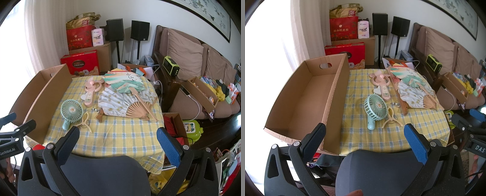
Need depth of pixel (193, 119) from the camera.
Answer: roughly 57.7 cm
From where the camera sits, does the bench at (120, 136) lie nearer than pixel (183, 65)?
Answer: yes
Between the bench at (120, 136) and pixel (59, 33), how far is it?
Answer: roughly 85.3 cm
